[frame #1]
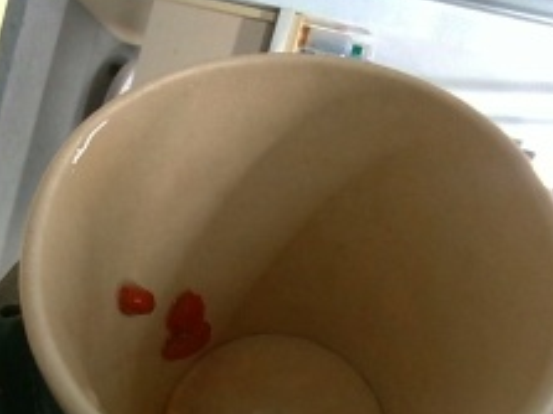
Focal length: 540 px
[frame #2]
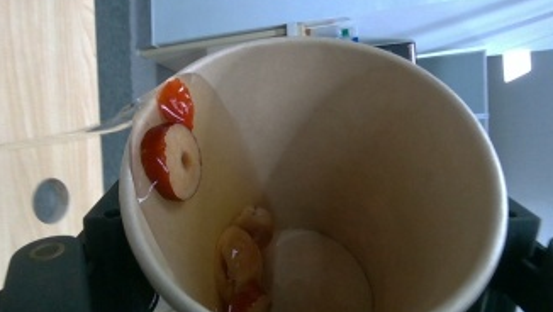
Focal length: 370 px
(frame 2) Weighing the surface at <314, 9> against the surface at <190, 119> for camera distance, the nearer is the surface at <190, 119>.
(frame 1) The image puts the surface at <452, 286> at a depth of 9.8 centimetres.
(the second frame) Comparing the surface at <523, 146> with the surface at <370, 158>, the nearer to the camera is the surface at <370, 158>.
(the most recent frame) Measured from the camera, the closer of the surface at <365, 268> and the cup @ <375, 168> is the cup @ <375, 168>.
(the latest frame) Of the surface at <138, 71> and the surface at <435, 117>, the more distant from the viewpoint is the surface at <138, 71>.
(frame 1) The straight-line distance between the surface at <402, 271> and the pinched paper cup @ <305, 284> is 3.5 centimetres.
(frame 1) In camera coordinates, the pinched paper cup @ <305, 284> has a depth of 14.4 centimetres.
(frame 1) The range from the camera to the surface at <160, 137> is 9.3 centimetres.
